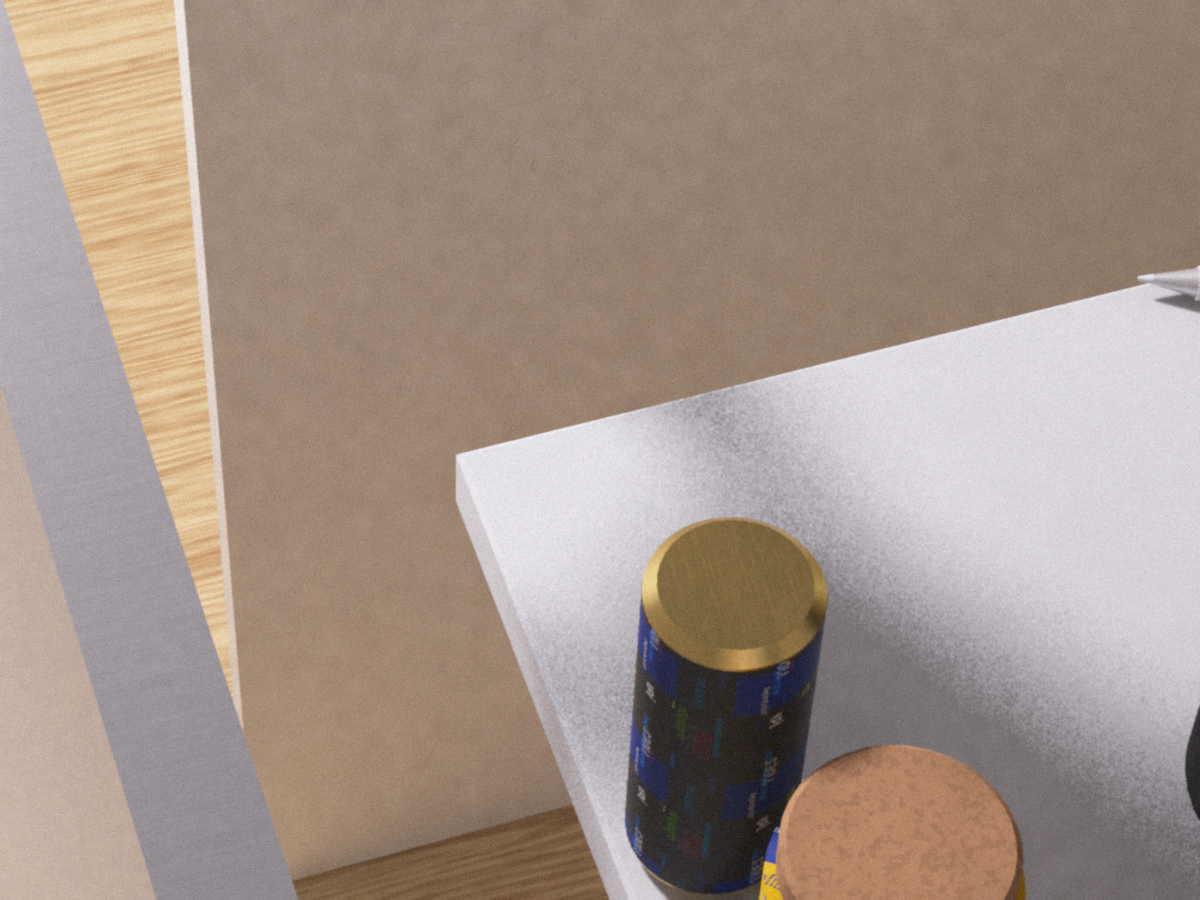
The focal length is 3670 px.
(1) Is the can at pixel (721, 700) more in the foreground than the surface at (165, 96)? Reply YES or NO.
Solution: YES.
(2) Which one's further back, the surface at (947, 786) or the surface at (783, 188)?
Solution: surface at (783, 188)
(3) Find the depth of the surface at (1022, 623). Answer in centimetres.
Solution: 120.1
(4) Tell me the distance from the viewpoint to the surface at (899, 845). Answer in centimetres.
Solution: 101.6
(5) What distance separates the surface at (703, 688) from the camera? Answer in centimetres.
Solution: 104.0
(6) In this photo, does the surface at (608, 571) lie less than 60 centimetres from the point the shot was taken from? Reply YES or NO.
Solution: NO.
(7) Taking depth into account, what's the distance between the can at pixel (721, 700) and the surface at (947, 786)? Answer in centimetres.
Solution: 6.9
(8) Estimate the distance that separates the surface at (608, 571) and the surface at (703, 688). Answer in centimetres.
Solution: 17.2
